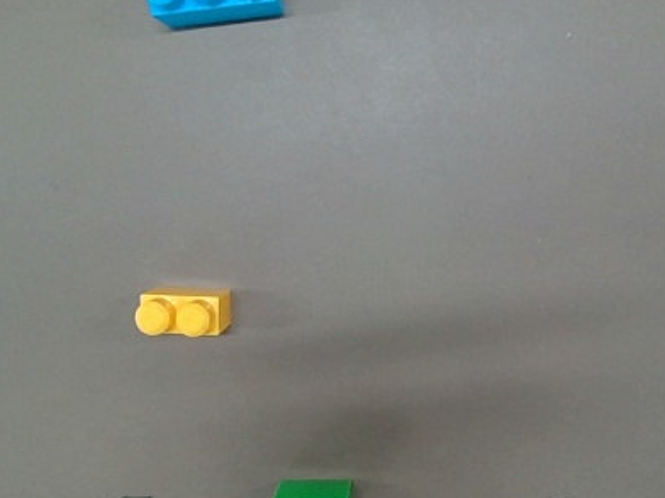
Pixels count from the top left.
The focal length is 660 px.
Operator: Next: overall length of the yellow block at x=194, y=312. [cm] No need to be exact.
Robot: approximately 7 cm
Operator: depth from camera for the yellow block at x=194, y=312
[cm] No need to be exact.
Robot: approximately 51 cm
